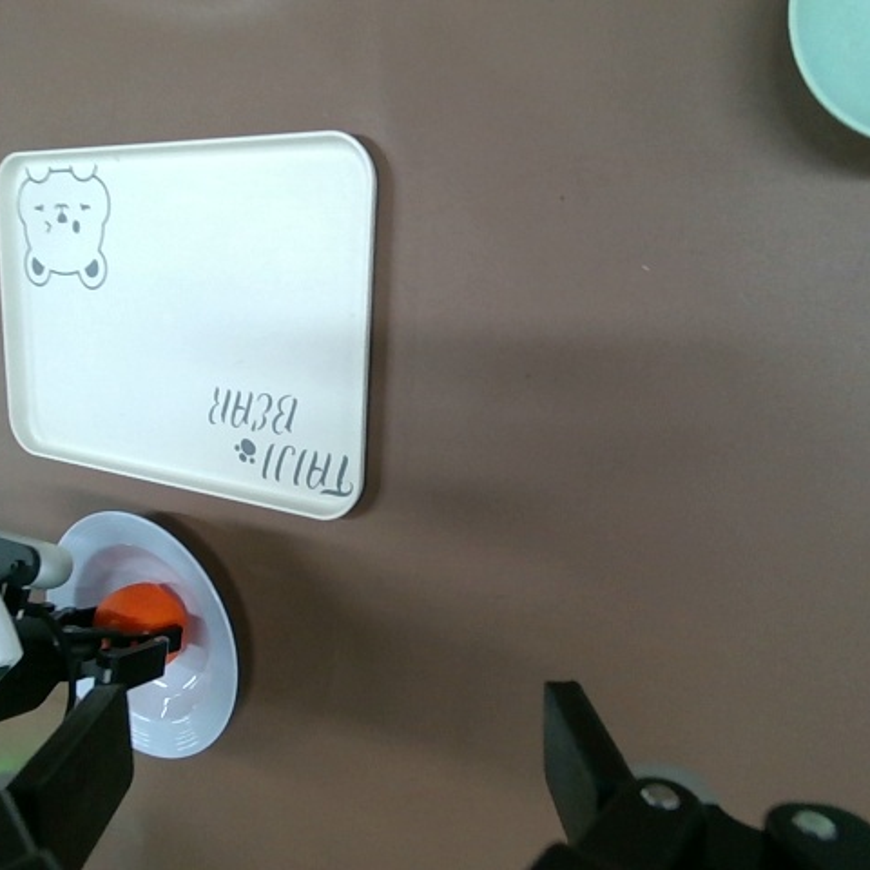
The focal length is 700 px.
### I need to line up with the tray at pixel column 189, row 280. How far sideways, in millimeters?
Left: 136 mm

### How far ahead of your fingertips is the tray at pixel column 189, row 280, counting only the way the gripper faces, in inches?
15.6 in

